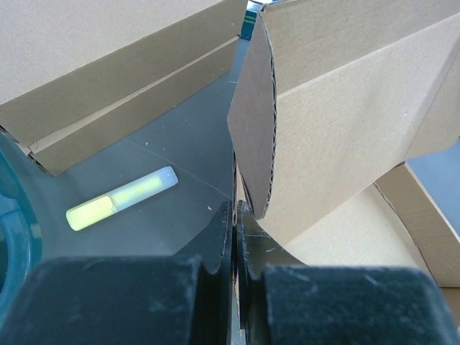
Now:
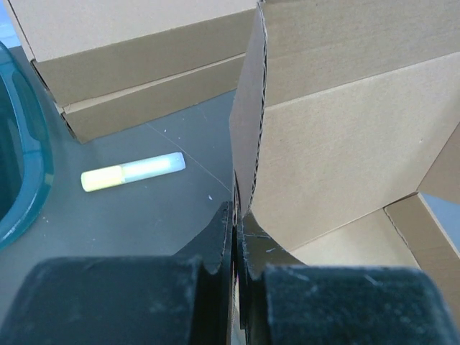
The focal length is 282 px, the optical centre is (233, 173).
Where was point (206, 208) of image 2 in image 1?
[208, 220]
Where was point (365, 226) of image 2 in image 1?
[360, 205]
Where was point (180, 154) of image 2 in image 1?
[170, 168]
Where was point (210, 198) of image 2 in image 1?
[209, 208]
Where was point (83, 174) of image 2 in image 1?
[68, 212]
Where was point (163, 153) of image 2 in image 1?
[151, 170]
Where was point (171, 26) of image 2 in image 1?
[142, 34]
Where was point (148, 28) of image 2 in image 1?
[116, 41]
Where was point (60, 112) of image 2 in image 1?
[26, 153]
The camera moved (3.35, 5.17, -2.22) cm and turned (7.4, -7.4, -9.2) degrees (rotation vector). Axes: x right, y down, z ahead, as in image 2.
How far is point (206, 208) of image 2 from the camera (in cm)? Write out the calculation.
Same point in image 1: (208, 220)
Lens distortion: small
Without the rotation = (208, 220) rotated by (-7.4, 7.4, 9.2) degrees = (234, 256)
Parallax in y = 256 - 208 = 48 px
Pixels from centre = 256 - 173 = 83 px
Depth = (focal length * move down - pixels from centre * move ahead) / parallax = (282 * 5.17 - 83 * (-2.22)) / 48 = (1457.94 - (-184.26)) / 48 = 1642.2 / 48 = 34.2 cm
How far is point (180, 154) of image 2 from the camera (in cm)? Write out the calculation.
Same point in image 1: (170, 168)
Lens distortion: small
Without the rotation = (170, 168) rotated by (-7.4, 7.4, 9.2) degrees = (206, 197)
Parallax in y = 197 - 154 = 43 px
Pixels from centre = 197 - 173 = 24 px
Depth = (focal length * move down - pixels from centre * move ahead) / parallax = (282 * 5.17 - 24 * (-2.22)) / 43 = (1457.94 - (-53.28)) / 43 = 1511.22 / 43 = 35.1 cm
